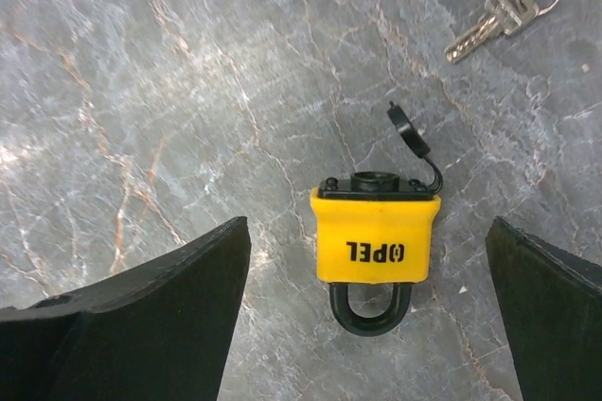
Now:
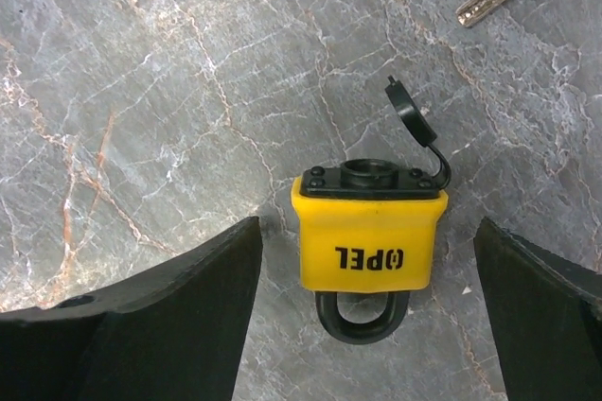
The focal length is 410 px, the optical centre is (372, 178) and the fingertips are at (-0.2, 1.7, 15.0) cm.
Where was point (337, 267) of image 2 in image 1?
[348, 259]
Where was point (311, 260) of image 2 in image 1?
[326, 254]
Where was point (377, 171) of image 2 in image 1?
[381, 178]
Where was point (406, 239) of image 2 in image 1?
[406, 235]
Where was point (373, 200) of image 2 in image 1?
[378, 200]
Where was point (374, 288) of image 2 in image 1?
[380, 279]
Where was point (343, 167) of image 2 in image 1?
[352, 177]
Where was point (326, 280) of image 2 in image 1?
[338, 271]
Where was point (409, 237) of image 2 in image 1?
[409, 233]
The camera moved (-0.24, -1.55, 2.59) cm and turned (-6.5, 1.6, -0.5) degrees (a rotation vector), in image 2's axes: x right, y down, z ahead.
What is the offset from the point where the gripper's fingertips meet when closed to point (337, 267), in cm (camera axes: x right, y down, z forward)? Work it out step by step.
Same point in image 1: (348, 259)
Lens distortion: small
With the camera's turn undone = (348, 259) rotated by (6.5, -1.6, 0.5) degrees = (336, 211)
Disparity in y = 211 - 267 = -56 px
Pixels from centre = 211 - 178 = 33 px
Depth = (focal length * move down - pixels from centre * move ahead) / disparity = (410 * (-1.55) - 33 * 2.59) / (-56) = (-635.5 - 85.47) / (-56) = -720.97 / (-56) = 12.9 cm
Right of the camera = (x - centre x) * depth / focal length = (337 - 372) * 12.9 / 410 = -1.1 cm
Down from the camera = (y - centre y) * depth / focal length = (267 - 178) * 12.9 / 410 = 2.8 cm
From the fingertips = (right, down, depth) - fingertips = (-1.1, 2.8, 12.9) - (-0.2, 1.7, 15.0) = (-0.9, 1.1, -2.1) cm
Would closing now pinch that exact spot? yes
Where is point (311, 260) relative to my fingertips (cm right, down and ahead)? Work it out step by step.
Same point in image 1: (326, 254)
Lens distortion: small
With the camera's turn undone = (326, 254) rotated by (6.5, -1.6, 0.5) degrees = (315, 206)
Disparity in y = 206 - 260 = -54 px
Pixels from centre = 206 - 178 = 28 px
Depth = (focal length * move down - pixels from centre * move ahead) / disparity = (410 * (-1.55) - 28 * 2.59) / (-54) = (-635.5 - 72.52) / (-54) = -708.02 / (-54) = 13.1 cm
Right of the camera = (x - centre x) * depth / focal length = (311 - 372) * 13.1 / 410 = -1.9 cm
Down from the camera = (y - centre y) * depth / focal length = (260 - 178) * 13.1 / 410 = 2.6 cm
From the fingertips = (right, down, depth) - fingertips = (-1.9, 2.6, 13.1) - (-0.2, 1.7, 15.0) = (-1.7, 0.9, -1.9) cm
Would closing now pinch that exact spot? yes
